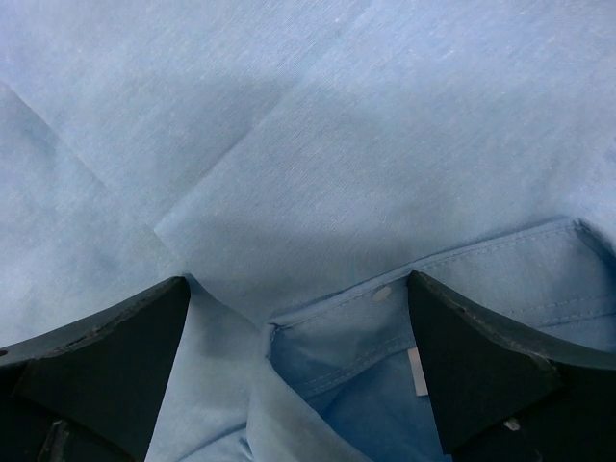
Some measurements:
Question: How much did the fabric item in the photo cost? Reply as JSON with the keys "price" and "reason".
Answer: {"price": null, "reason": "The photo can't show what the item cost."}

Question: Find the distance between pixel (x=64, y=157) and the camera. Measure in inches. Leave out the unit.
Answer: 5.7

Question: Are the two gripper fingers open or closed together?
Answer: Open, with a gap between them

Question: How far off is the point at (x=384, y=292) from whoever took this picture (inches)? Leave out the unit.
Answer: 5.7

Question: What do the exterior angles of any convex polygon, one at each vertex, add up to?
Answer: 360 degrees

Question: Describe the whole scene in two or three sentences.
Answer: Light blue fabric, apparently a garment with stitched edges, fills most of the view. A small pale tag-like patch shows near the bottom, inside a fold of the fabric. Two dark gripper fingers reach in from the lower left and lower right corners.

